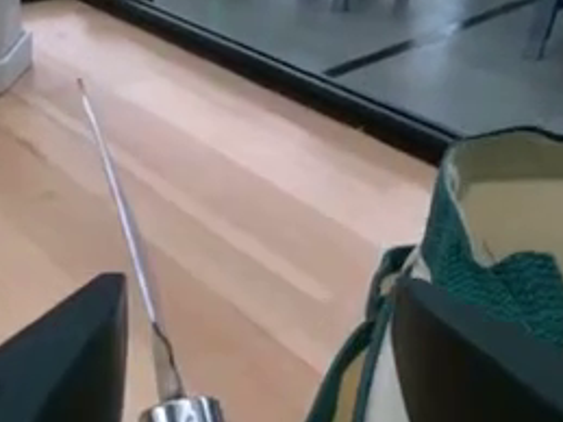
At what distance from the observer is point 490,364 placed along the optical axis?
0.080m

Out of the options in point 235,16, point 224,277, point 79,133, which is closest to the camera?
point 224,277

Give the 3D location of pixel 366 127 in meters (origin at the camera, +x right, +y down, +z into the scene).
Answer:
(0.057, -0.058, 0.494)

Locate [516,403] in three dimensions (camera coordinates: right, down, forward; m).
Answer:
(0.024, 0.020, 0.075)

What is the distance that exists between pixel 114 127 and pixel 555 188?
0.334 m

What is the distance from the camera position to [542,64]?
3.050 meters

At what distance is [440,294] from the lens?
0.100 m

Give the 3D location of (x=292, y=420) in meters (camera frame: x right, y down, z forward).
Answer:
(0.003, 0.082, 0.280)

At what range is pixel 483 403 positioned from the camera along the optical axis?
0.082m

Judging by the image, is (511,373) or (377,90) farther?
(377,90)

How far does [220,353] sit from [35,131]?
229 mm

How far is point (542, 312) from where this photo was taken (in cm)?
14.6

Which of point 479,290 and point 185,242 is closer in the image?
point 479,290

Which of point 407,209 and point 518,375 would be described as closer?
point 518,375

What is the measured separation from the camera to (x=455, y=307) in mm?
95

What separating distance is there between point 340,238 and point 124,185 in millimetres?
128

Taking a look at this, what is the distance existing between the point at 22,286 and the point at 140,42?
33.4cm

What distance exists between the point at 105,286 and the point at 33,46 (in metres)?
0.528

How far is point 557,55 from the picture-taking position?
10.387ft

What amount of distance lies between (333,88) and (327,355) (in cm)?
25.3

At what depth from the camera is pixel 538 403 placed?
7.2 centimetres

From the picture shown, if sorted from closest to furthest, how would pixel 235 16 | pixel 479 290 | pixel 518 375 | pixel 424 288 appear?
pixel 518 375 < pixel 424 288 < pixel 479 290 < pixel 235 16

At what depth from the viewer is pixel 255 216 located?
1.302 ft
